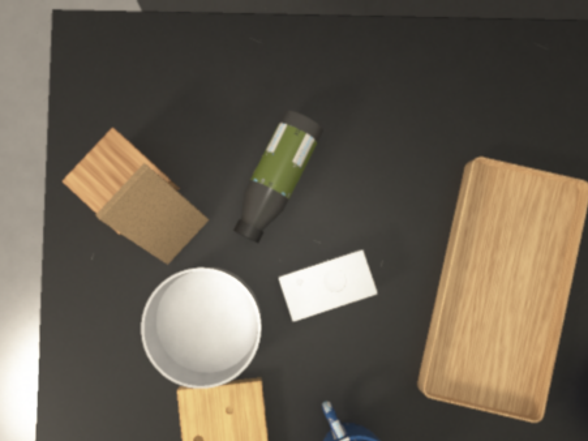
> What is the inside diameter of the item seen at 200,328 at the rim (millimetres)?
112 millimeters
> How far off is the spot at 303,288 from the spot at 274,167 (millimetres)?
128 millimeters
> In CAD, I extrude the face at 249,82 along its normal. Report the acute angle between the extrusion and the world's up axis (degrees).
0 degrees
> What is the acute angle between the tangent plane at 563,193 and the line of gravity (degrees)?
90 degrees
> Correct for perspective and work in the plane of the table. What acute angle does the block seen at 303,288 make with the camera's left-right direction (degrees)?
18 degrees
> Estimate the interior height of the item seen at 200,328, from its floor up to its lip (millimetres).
60 millimeters
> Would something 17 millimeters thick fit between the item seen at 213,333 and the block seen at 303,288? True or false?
True
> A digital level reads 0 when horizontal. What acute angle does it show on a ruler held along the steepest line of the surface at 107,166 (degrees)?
0 degrees
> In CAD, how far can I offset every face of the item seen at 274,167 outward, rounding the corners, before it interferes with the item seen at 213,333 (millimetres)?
42 millimeters
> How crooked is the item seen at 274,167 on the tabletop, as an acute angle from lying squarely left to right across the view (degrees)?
63 degrees
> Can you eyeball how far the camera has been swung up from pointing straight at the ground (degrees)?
5 degrees
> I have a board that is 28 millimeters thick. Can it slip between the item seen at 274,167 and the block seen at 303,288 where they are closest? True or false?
True
